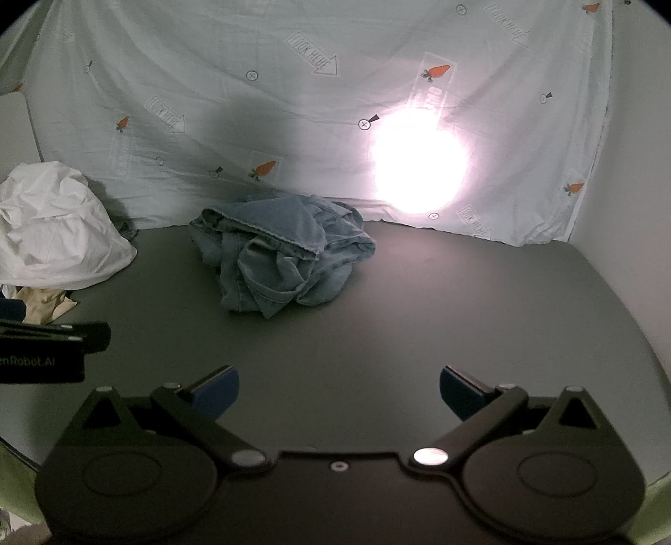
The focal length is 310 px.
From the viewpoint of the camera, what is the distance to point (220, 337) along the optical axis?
0.47 metres

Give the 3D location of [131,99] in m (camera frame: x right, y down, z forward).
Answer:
(-0.574, -0.524, 0.579)

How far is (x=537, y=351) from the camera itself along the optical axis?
45.4 cm

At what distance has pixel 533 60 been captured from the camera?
0.50 meters

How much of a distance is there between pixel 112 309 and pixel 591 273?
46.42 inches

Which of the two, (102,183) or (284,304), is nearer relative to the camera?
(284,304)

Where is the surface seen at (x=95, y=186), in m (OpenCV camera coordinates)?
(-0.772, -0.332, 0.708)

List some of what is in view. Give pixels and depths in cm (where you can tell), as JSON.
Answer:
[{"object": "rumpled white garment", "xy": [55, 234]}, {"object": "cream cloth", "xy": [42, 302]}, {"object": "white wall", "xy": [629, 188]}, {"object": "dark grey table", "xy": [420, 314], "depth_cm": 52.8}, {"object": "crumpled light-blue denim garment", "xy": [281, 260], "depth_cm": 52.5}]

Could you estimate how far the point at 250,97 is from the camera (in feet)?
2.00

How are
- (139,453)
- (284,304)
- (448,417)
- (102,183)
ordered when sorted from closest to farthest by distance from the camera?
(139,453) → (448,417) → (284,304) → (102,183)

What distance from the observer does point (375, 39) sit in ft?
1.73

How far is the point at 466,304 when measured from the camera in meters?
0.55

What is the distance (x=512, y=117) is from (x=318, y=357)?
71.9 cm

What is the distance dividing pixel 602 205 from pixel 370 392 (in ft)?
2.74

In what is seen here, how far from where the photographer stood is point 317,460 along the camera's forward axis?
0.06m

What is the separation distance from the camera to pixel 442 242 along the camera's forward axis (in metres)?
0.73

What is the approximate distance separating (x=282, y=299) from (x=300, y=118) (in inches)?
17.44

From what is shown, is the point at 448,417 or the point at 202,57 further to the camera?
the point at 202,57
